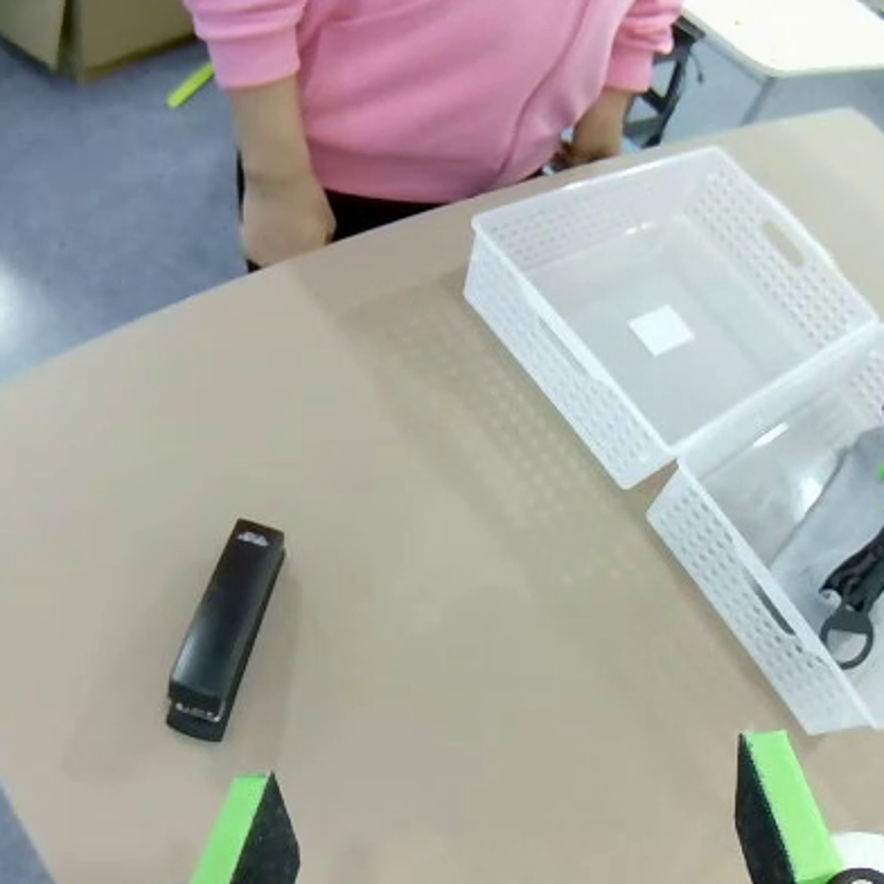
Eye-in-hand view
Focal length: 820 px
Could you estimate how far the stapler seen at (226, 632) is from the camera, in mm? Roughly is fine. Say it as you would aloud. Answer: four hundred one millimetres
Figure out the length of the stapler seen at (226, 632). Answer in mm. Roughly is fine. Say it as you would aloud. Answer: one hundred twenty millimetres
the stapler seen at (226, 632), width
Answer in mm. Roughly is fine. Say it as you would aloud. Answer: thirty-two millimetres
